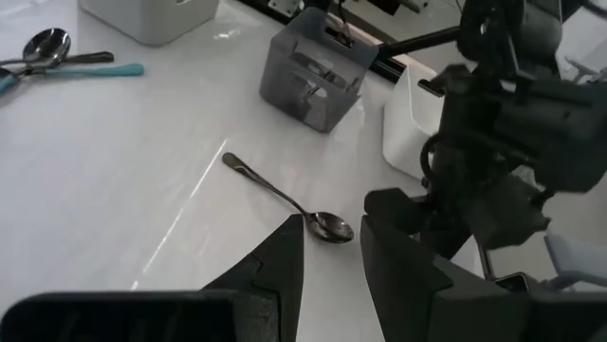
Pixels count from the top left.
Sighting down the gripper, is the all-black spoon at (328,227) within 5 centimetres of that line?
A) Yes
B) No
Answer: B
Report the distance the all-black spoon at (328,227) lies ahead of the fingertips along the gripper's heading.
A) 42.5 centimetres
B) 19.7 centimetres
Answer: B
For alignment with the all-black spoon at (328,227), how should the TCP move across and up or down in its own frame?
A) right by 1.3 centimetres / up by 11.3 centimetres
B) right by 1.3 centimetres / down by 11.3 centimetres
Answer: B
